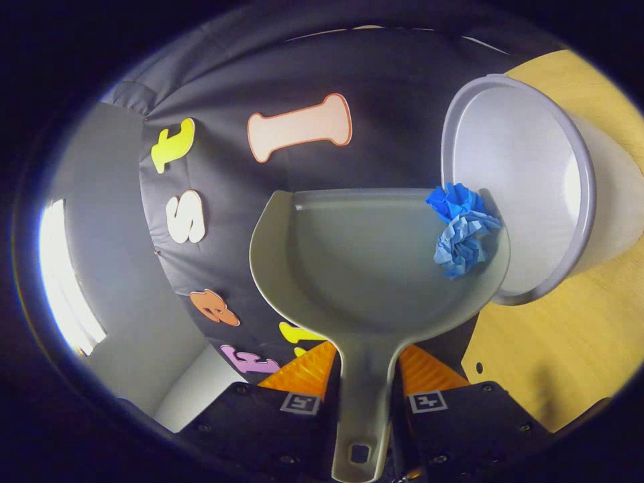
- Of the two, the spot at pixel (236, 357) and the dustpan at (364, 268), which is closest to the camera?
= dustpan at (364, 268)
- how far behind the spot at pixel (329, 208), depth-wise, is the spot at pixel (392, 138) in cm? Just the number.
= 27.3
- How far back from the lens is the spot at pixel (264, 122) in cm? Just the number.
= 49.7
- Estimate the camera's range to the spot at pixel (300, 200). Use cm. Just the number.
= 21.1
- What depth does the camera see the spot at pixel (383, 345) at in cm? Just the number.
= 10.6
